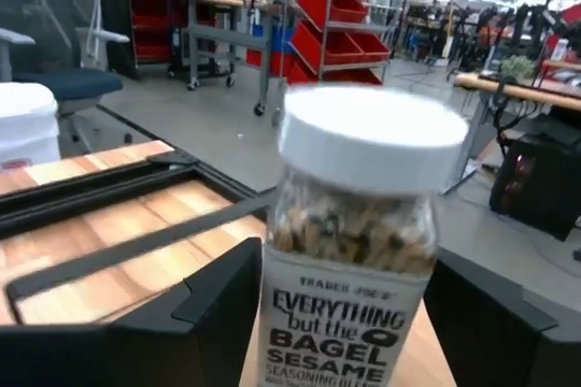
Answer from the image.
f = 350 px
Your fingertips get to the white-topped seasoning jar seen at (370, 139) if you move the hand 0.0 centimeters right, 4.3 centimeters up and 3.4 centimeters back.
